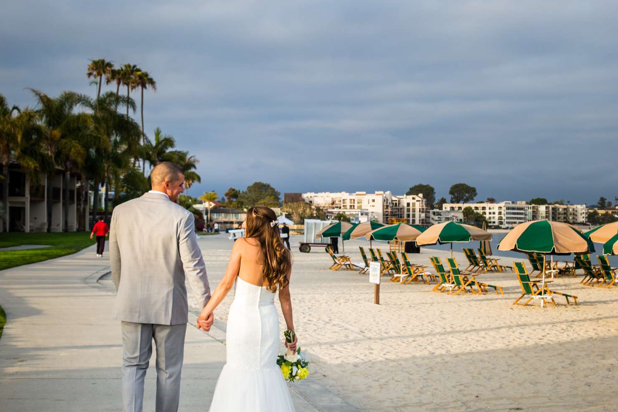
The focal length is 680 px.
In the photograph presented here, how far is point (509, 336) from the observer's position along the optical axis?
36.8 ft

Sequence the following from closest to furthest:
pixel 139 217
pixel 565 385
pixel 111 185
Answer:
1. pixel 139 217
2. pixel 565 385
3. pixel 111 185

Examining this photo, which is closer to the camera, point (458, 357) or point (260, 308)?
point (260, 308)

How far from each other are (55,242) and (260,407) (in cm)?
3897

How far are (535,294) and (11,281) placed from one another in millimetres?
12667

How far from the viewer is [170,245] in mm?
4454

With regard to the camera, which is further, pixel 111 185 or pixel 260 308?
pixel 111 185

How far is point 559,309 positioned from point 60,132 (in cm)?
5171

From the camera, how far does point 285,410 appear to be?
14.3 feet

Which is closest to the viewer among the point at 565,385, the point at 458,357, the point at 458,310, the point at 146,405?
the point at 146,405

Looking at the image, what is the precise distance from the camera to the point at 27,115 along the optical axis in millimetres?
53712

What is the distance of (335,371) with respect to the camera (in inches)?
327

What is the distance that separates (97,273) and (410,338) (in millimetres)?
12294

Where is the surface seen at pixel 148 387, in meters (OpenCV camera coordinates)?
(-1.51, 1.73, 6.65)

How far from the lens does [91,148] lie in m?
61.6

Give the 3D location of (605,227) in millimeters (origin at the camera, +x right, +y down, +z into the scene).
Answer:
(9545, 703, 21070)

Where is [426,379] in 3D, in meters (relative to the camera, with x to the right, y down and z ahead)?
(1.39, 2.05, 7.91)

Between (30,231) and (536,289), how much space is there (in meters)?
52.6

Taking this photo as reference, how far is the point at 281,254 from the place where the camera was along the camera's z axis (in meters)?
4.45

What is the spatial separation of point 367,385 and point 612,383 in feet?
9.61

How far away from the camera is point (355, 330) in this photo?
38.7ft

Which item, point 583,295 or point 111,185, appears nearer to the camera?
point 583,295

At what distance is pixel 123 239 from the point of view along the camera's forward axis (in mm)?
4473
